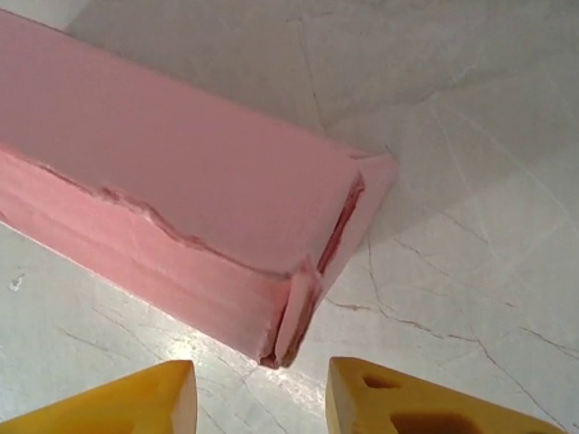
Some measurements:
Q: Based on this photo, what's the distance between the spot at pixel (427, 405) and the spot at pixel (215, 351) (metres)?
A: 0.151 m
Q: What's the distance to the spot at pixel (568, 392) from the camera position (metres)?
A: 0.184 m
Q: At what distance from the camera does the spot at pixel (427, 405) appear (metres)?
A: 0.074 m
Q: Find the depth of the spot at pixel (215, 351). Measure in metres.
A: 0.213 m
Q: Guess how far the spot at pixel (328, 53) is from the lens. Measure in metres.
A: 0.188 m
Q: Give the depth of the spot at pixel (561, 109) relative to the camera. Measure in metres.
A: 0.173 m
